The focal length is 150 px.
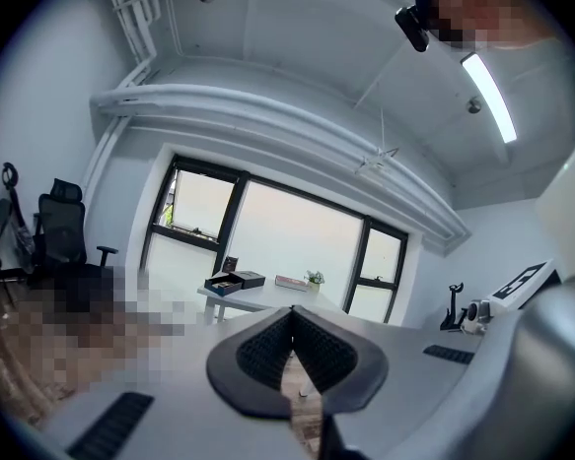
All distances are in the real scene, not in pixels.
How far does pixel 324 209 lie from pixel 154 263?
2.152m

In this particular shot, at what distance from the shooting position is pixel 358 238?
189.1cm

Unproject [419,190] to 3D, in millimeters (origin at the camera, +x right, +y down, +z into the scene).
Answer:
(1382, -428, 1235)

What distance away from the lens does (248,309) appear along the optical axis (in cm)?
70.6

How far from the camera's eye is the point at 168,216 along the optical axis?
1594mm

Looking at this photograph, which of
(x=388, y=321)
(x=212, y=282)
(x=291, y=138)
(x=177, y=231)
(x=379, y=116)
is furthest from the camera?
(x=388, y=321)

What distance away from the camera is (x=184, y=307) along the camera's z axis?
138.6cm

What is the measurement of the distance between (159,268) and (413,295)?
3.395m

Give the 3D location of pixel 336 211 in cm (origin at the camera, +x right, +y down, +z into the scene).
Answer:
(63.4, -24.5, 185.9)

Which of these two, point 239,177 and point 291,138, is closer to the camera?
point 291,138

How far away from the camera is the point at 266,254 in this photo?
1.636 meters

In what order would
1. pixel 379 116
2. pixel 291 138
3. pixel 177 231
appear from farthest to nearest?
1. pixel 379 116
2. pixel 177 231
3. pixel 291 138

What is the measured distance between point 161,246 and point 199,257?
1.614ft

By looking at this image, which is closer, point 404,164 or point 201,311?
point 201,311

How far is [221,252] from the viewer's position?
1460 mm

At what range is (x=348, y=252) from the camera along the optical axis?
1855 millimetres

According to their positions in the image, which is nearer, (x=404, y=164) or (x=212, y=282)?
(x=212, y=282)

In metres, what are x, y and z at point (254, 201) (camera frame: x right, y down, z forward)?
(-0.368, -0.326, 1.655)

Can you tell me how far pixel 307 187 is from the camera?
1596 millimetres

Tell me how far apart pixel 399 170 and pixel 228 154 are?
1.608 meters

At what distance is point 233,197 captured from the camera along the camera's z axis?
5.018ft

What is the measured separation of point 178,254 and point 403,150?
320.8cm

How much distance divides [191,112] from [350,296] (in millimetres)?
2629
